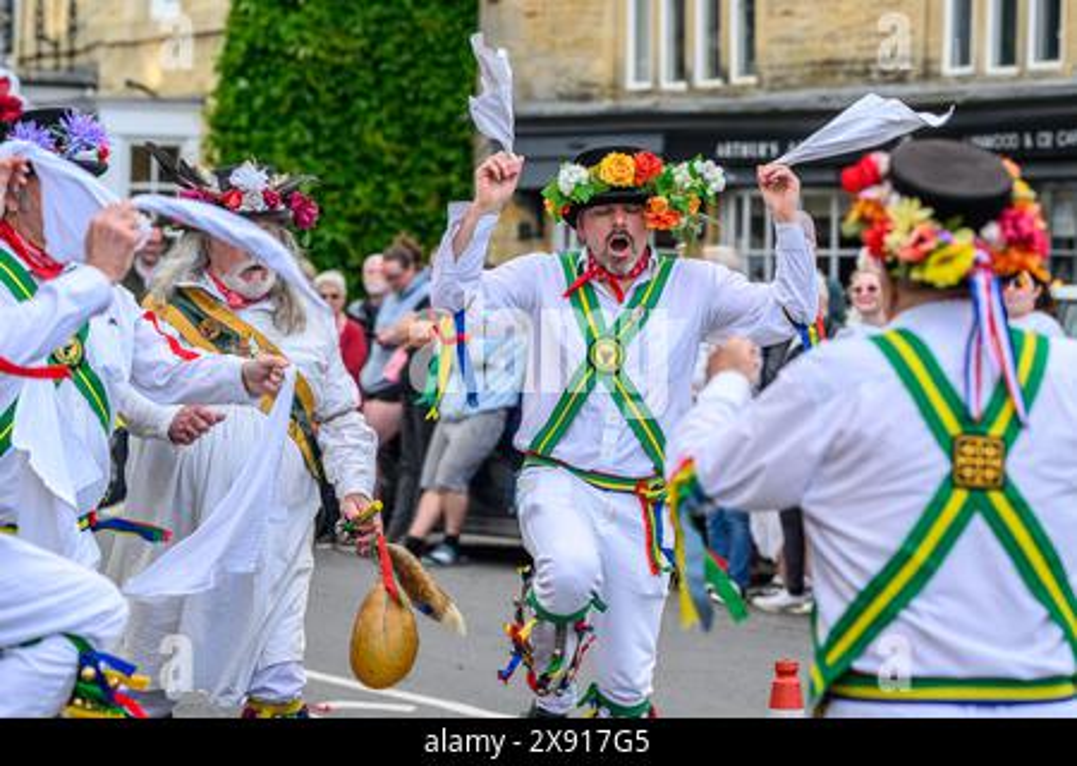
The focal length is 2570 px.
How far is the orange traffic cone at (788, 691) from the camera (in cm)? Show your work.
Opposite edges: (786, 658), (786, 717)
Real size ~ 18.9 cm
Size in the image = 717 - 658 = 59 px
Distance from the camera = focal length * real size / size in the image = 2570 * 18.9 / 59 = 823.3 cm
